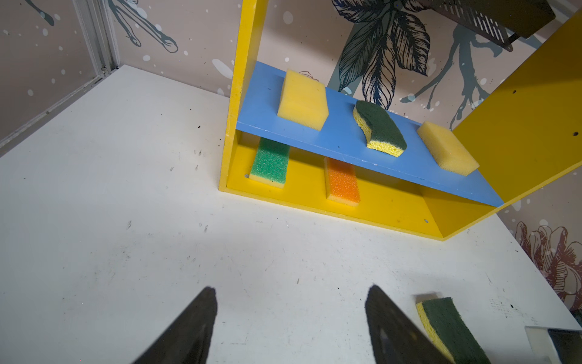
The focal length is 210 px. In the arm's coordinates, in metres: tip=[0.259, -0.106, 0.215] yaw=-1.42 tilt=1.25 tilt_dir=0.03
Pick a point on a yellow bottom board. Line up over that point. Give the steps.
Yellow bottom board: at (393, 206)
Spot straight below the gripper: (228, 351)
Gap right in the picture ~ 0.322 m
Gap up in the picture ~ 0.250 m
Picture right, in the arm's axes = (cos(yaw), sin(yaw)) = (cos(-1.42), sin(-1.42)) = (0.150, -0.989)
Picture up, in the arm's axes = (-sin(yaw), cos(yaw)) = (0.989, 0.150)
Move = gap right * picture right + gap up * picture up = 0.322 * (0.150, -0.989) + 0.250 * (0.989, 0.150) = (0.296, -0.281) m
New position = tip + move = (0.259, -0.106) + (0.296, -0.281) = (0.555, -0.387) m
Length of the move = sqrt(0.296**2 + (-0.281)**2) = 0.408 m
Lined up before moving (within 0.02 m)? 0.408 >= 0.02, so no
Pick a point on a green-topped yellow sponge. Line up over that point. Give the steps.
Green-topped yellow sponge: at (385, 138)
Spot straight below the gripper: (228, 351)
Gap right in the picture ~ 0.174 m
Gap up in the picture ~ 0.234 m
Picture right, in the arm's axes = (cos(yaw), sin(yaw)) = (cos(-1.42), sin(-1.42)) = (0.150, -0.989)
Picture up, in the arm's axes = (-sin(yaw), cos(yaw)) = (0.989, 0.150)
Move = gap right * picture right + gap up * picture up = 0.174 * (0.150, -0.989) + 0.234 * (0.989, 0.150) = (0.258, -0.137) m
New position = tip + move = (0.259, -0.106) + (0.258, -0.137) = (0.517, -0.243) m
Length of the move = sqrt(0.258**2 + (-0.137)**2) = 0.292 m
Lined up before moving (within 0.02 m)? 0.292 >= 0.02, so no
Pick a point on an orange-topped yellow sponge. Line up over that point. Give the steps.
Orange-topped yellow sponge: at (342, 191)
Spot straight below the gripper: (228, 351)
Gap right in the picture ~ 0.178 m
Gap up in the picture ~ 0.241 m
Picture right, in the arm's axes = (cos(yaw), sin(yaw)) = (cos(-1.42), sin(-1.42)) = (0.150, -0.989)
Picture up, in the arm's axes = (-sin(yaw), cos(yaw)) = (0.989, 0.150)
Move = gap right * picture right + gap up * picture up = 0.178 * (0.150, -0.989) + 0.241 * (0.989, 0.150) = (0.265, -0.140) m
New position = tip + move = (0.259, -0.106) + (0.265, -0.140) = (0.524, -0.246) m
Length of the move = sqrt(0.265**2 + (-0.140)**2) = 0.300 m
Lined up before moving (within 0.02 m)? 0.300 >= 0.02, so no
